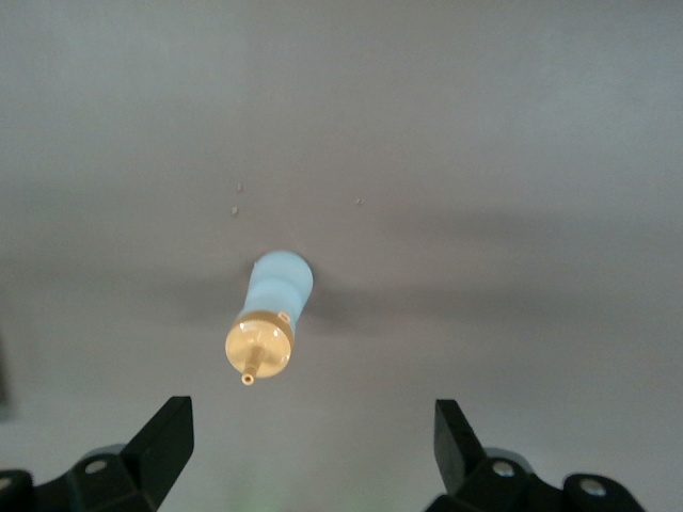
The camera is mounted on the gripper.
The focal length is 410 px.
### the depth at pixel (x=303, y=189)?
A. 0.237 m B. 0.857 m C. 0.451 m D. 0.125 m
C

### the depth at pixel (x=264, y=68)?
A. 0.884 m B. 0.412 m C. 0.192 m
B

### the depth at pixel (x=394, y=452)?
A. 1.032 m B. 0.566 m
B

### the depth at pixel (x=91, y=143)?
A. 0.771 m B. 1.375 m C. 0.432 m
C

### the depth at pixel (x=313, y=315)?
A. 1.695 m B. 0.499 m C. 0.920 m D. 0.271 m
B

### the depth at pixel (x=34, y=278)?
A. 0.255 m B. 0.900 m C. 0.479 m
C

